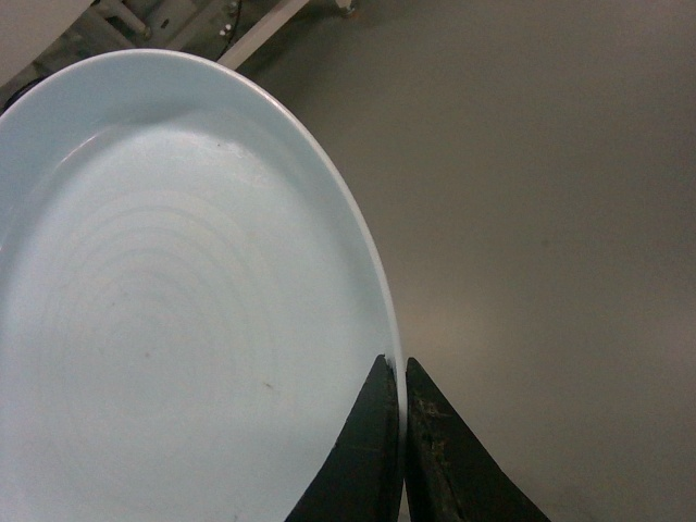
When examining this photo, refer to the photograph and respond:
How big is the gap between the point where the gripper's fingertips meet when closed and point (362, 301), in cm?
1.8

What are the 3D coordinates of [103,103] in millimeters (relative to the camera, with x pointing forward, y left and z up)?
(138, 80, 54)

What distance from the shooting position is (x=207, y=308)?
0.410 ft

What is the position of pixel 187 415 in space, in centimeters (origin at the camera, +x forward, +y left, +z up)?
(12.5, 4.8, -4.1)

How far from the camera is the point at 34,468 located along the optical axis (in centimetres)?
14.6

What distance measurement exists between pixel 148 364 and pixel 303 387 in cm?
5.5

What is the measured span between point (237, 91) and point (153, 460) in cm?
10.8

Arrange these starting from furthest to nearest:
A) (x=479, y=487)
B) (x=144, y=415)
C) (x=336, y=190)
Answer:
(x=144, y=415), (x=336, y=190), (x=479, y=487)

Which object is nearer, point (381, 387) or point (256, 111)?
point (381, 387)

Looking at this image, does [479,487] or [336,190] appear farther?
[336,190]

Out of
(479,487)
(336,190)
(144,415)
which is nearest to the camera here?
(479,487)

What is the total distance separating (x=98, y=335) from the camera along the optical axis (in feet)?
0.469

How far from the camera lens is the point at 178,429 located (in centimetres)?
12.6

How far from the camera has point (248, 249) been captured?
4.76 inches

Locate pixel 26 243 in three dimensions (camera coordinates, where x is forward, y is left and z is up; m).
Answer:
(0.158, 0.120, 0.011)

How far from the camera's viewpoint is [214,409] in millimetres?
121

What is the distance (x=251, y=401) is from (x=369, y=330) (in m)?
0.039

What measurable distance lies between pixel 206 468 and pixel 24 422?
0.262 ft

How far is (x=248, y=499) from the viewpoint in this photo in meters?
0.112

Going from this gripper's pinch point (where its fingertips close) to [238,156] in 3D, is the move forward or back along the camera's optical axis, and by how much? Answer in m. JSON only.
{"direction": "forward", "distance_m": 0.027}

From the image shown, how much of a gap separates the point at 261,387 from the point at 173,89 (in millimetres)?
90

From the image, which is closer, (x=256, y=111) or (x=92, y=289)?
(x=256, y=111)

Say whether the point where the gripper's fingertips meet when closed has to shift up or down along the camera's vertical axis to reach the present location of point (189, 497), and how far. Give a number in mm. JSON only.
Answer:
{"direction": "down", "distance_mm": 40}

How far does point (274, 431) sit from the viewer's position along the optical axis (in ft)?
0.369

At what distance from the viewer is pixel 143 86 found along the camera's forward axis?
0.130 meters

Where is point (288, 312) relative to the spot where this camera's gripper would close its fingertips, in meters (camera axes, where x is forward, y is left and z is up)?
(0.014, 0.027, 0.012)

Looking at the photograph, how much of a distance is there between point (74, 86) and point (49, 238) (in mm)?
56
